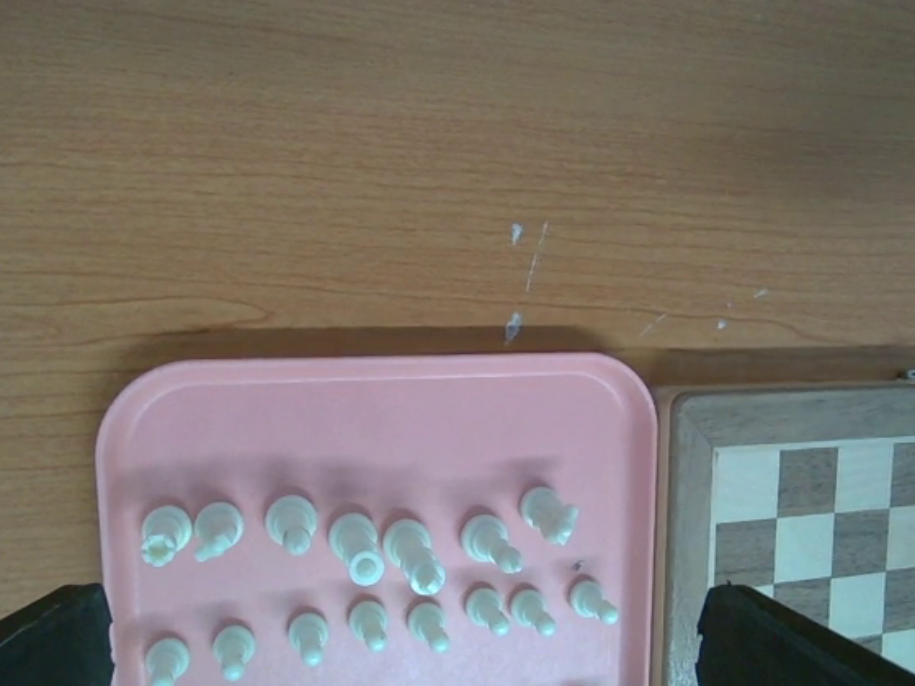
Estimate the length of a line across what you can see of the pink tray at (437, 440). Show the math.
Physical size ≈ 22.1 cm
Edge pixels: (103, 569), (651, 569)
Size in pixels = 651 − 103 = 548 px
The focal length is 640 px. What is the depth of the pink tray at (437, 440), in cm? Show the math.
Distance from the camera = focal length × physical size / size in pixels = 640 × 22.1 / 548 = 25.8 cm
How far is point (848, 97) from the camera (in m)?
0.290
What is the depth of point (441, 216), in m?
0.254
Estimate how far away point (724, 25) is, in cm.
27.3
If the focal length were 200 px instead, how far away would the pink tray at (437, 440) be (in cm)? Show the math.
Distance from the camera = focal length × physical size / size in pixels = 200 × 22.1 / 548 = 8.1 cm
